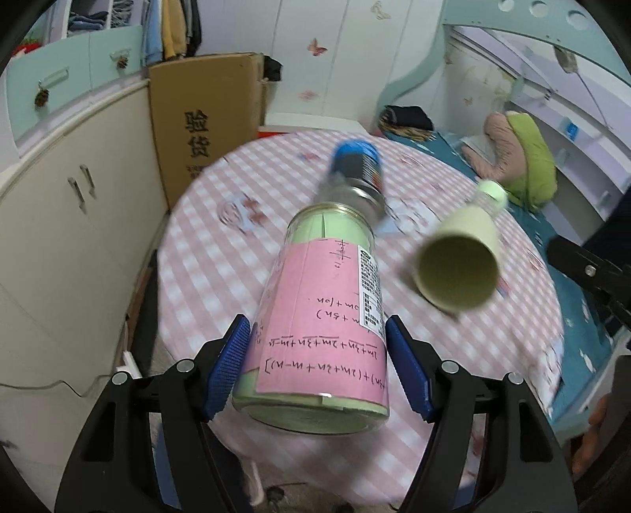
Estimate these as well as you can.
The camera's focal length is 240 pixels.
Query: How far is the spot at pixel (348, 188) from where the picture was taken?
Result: roughly 20.2cm
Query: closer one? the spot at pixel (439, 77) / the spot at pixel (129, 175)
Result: the spot at pixel (129, 175)
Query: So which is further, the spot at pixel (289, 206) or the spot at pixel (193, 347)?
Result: the spot at pixel (289, 206)
